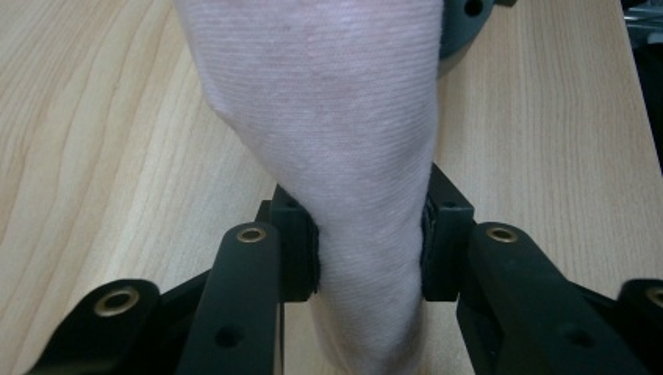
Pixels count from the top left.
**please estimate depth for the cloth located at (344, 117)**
approx. 2.5 inches

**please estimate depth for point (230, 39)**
approx. 2.2 inches

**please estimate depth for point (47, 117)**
approx. 6.1 inches

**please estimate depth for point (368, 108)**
approx. 2.5 inches

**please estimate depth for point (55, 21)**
approx. 7.1 inches

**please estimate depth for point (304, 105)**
approx. 2.5 inches

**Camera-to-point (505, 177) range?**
approx. 5.2 inches

